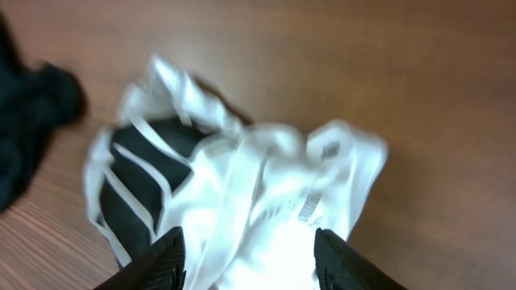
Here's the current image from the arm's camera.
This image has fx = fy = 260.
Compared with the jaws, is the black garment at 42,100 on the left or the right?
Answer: left
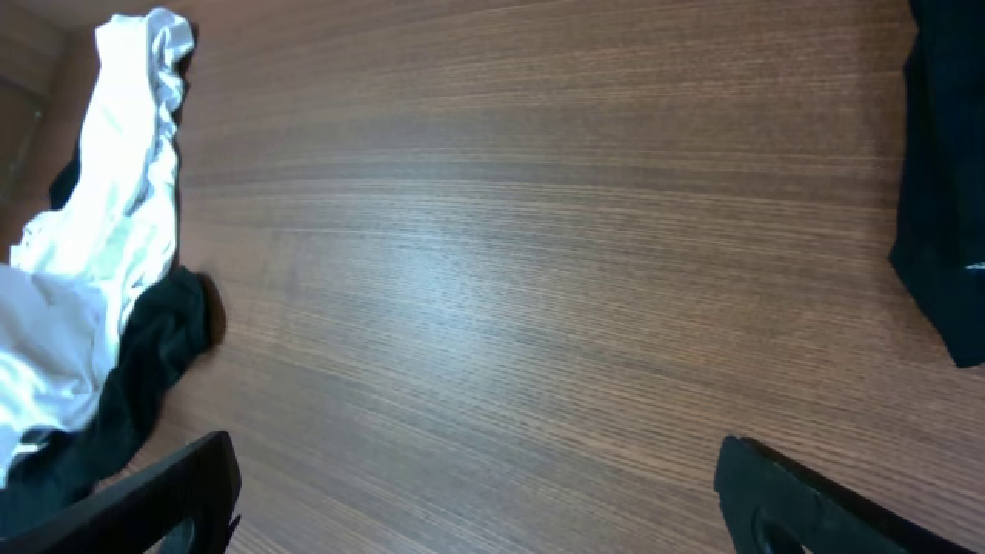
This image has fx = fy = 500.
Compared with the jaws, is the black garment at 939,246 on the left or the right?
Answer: right
